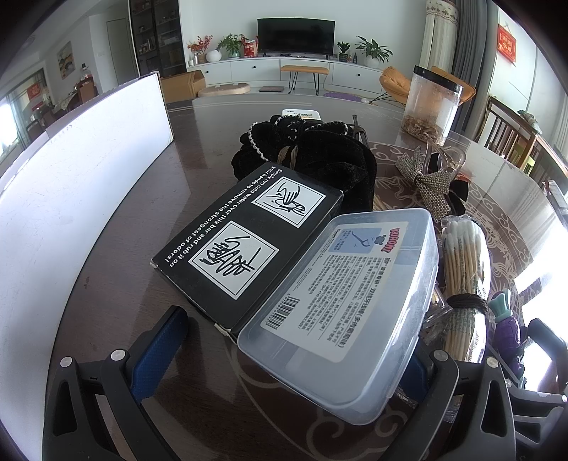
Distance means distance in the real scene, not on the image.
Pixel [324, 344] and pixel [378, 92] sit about 274.0 centimetres from each other.
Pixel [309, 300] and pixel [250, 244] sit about 3.8 centimetres from each other.
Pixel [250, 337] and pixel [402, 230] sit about 7.2 centimetres from each other.
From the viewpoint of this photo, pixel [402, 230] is 7.8 centimetres away.
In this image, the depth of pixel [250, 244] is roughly 9.8 centimetres.
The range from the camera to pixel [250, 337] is 7.5 centimetres.
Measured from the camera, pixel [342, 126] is 13.7 centimetres away.
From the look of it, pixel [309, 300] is 7.7 centimetres from the camera.
